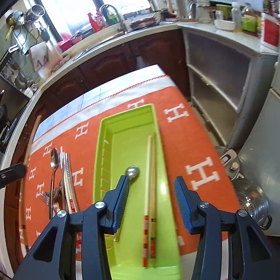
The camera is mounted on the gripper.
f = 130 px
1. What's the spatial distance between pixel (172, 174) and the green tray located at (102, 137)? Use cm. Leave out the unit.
15.2
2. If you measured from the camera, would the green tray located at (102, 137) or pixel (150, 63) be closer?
green tray located at (102, 137)
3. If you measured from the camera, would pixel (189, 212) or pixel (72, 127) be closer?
pixel (189, 212)
